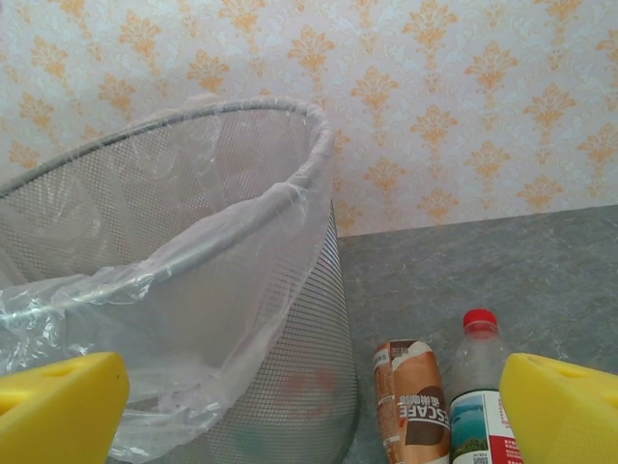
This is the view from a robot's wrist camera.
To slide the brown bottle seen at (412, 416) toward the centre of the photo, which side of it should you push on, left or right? right
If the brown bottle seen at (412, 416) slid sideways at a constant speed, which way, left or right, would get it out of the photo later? left
